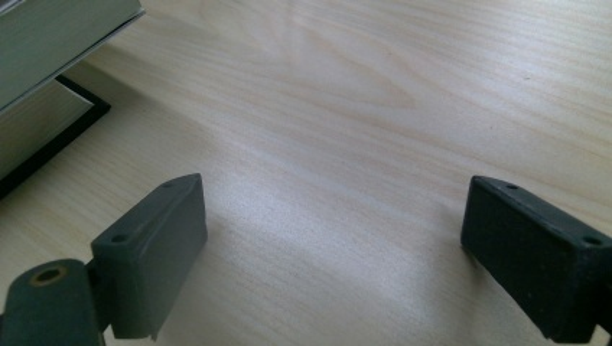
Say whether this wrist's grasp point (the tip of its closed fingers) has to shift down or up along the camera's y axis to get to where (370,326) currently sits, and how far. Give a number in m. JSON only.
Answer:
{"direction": "down", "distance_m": 0.037}

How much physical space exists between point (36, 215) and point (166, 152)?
1.86 inches

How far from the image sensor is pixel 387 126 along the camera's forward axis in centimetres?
12.5

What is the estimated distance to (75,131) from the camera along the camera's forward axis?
0.402 feet

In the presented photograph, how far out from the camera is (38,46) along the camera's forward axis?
0.268ft

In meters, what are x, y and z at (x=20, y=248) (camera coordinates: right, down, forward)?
(-0.093, 0.025, 0.102)

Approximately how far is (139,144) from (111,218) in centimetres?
3.0

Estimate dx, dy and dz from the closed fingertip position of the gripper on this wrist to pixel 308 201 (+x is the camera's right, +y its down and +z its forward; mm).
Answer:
(-8, 1, -2)

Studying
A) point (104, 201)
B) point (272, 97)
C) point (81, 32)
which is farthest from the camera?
point (272, 97)

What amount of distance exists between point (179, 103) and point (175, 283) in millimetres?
83

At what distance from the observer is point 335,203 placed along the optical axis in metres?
0.11

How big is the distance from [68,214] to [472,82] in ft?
0.55

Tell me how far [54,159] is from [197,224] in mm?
77

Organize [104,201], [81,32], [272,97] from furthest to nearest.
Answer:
[272,97], [104,201], [81,32]

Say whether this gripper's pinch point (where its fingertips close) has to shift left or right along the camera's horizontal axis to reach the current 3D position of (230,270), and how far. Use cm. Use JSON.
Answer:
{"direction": "left", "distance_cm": 3.3}

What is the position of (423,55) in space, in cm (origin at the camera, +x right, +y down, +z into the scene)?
(5.5, -5.4, 14.3)

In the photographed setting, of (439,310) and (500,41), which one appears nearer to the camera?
(439,310)

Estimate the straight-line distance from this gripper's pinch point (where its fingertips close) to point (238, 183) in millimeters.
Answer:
33

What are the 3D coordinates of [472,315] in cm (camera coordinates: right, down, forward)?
(5.0, 4.2, 9.3)

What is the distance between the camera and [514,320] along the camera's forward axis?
92 millimetres

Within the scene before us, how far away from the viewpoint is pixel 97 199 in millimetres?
110

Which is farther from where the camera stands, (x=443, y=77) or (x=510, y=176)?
(x=443, y=77)

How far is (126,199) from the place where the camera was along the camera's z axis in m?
0.11

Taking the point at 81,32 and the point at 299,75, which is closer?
the point at 81,32

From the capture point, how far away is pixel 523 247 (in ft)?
0.23

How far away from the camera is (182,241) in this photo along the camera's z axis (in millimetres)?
75

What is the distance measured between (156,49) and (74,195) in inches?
2.96
